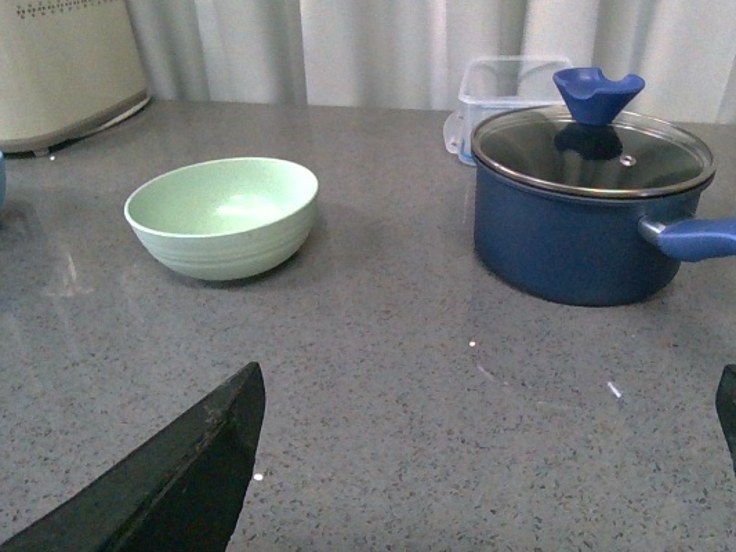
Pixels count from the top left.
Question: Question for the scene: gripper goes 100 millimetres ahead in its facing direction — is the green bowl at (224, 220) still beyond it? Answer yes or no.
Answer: yes

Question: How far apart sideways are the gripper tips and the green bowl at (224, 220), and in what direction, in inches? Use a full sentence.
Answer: Lining my fingers up with the green bowl at (224, 220) takes a sideways move of 7.4 inches left.

